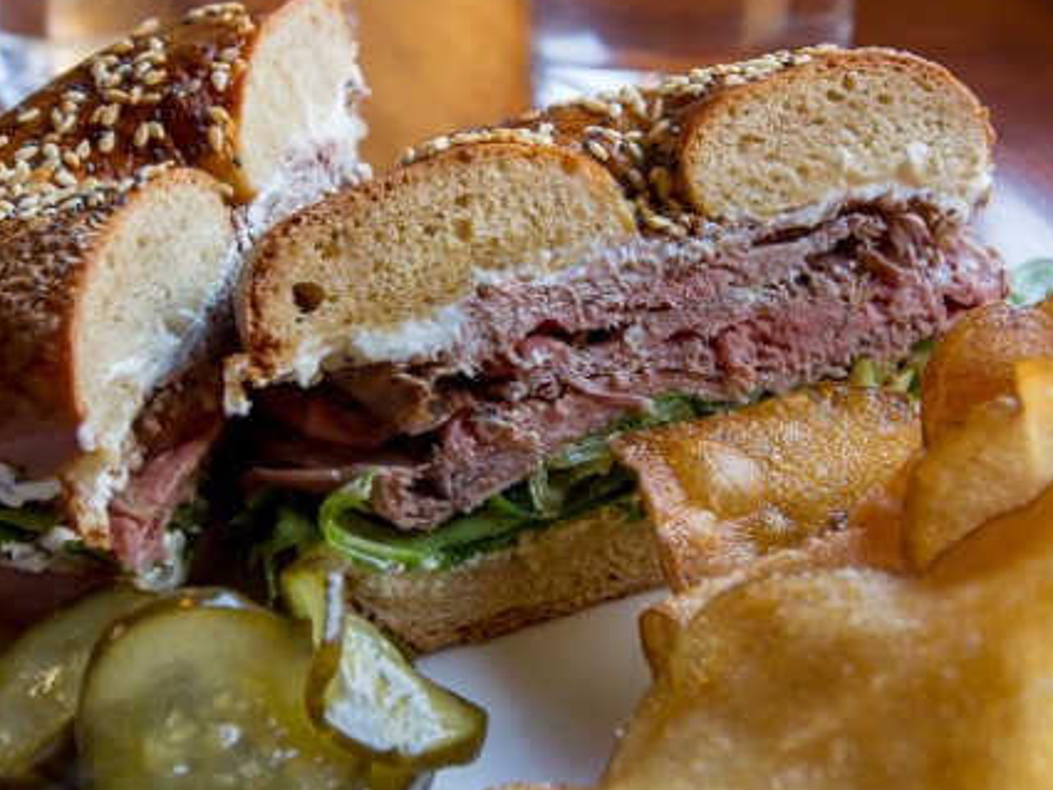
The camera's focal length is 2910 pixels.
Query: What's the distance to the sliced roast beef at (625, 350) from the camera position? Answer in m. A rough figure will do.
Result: About 0.39 metres.
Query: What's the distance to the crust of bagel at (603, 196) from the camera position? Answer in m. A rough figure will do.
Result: About 0.38 metres.
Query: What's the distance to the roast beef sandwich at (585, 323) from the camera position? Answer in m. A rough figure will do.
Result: About 0.38 metres.
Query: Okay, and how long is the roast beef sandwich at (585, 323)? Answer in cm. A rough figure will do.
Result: It comes to about 11 centimetres.
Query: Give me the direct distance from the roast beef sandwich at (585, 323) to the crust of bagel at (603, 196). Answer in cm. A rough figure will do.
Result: Looks like 2 centimetres.
